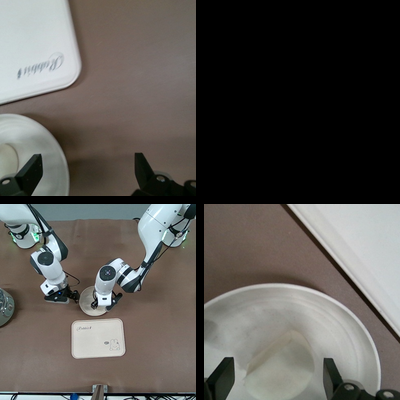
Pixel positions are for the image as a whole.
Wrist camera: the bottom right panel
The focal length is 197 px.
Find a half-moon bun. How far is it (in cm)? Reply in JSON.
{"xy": [279, 373], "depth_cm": 19.5}
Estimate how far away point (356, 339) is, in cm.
18.2
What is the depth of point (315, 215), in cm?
16.4
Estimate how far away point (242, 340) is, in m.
0.184
